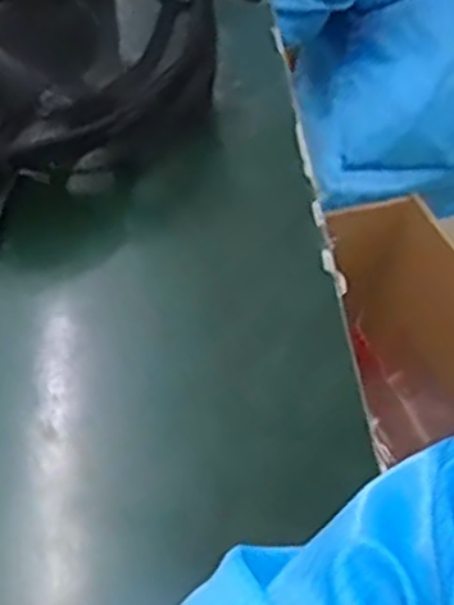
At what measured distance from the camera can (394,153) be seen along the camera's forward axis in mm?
915

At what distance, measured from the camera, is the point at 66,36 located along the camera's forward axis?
623 millimetres

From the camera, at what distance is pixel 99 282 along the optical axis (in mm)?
541

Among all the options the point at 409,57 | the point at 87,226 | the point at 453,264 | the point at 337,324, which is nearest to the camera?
the point at 337,324

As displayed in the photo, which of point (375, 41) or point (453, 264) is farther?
point (375, 41)

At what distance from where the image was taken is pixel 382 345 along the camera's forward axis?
964 mm

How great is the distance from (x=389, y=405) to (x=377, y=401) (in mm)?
17

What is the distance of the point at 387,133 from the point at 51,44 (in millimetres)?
418

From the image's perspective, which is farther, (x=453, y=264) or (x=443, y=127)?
(x=443, y=127)

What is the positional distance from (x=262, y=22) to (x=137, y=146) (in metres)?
0.194

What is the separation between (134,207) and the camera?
0.564 meters

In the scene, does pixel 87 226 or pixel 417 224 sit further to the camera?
pixel 417 224

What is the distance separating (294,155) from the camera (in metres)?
0.589

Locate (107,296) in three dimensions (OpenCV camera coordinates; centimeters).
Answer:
(-7.5, -0.3, 53.9)

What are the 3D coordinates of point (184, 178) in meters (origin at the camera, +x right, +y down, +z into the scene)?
(-0.028, -0.080, 0.572)

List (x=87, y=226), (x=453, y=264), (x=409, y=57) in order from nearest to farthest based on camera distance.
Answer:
(x=87, y=226) < (x=453, y=264) < (x=409, y=57)

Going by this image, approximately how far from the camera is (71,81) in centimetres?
61.1

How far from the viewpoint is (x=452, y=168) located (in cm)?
94.2

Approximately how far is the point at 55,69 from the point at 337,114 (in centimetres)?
40.9

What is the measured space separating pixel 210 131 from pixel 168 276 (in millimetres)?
109

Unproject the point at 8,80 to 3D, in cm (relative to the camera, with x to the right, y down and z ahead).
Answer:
(-14.1, -14.3, 56.8)

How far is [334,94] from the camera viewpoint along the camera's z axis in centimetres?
94.6
